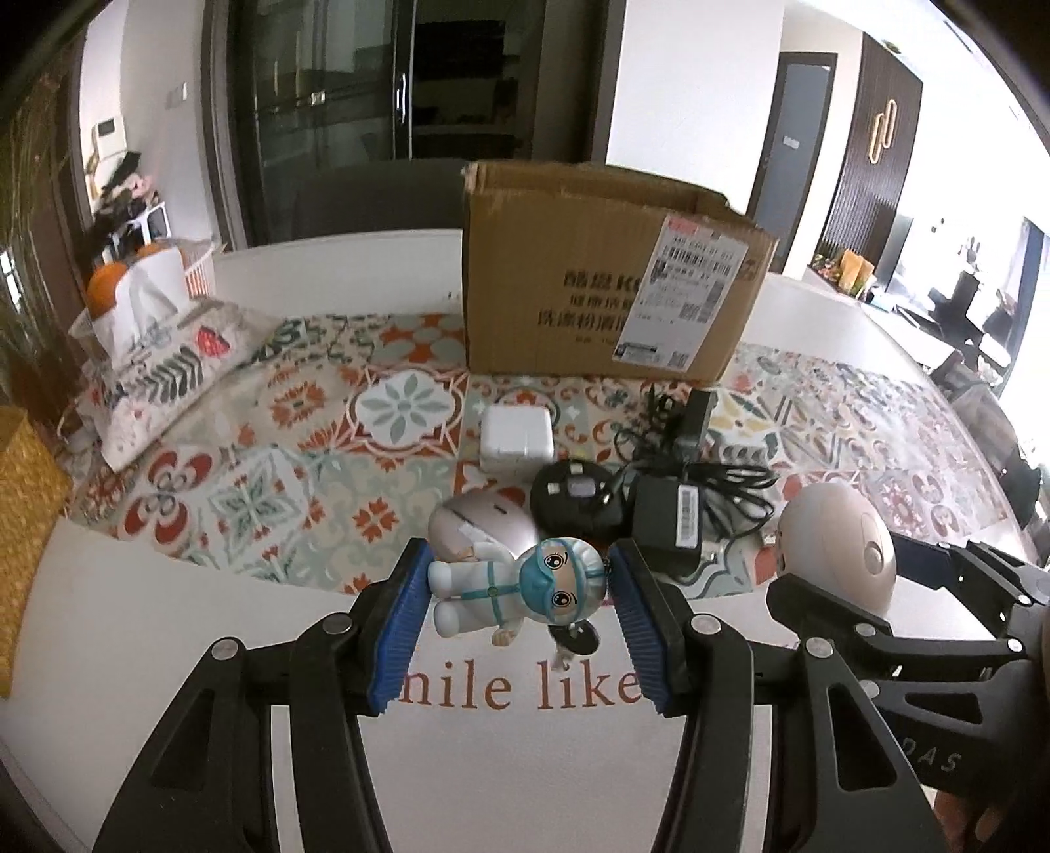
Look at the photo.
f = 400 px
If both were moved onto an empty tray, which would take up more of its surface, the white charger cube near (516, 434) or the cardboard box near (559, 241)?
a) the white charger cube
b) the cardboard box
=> b) the cardboard box
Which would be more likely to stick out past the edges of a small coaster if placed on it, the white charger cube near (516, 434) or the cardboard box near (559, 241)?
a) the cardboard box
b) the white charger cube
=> a) the cardboard box
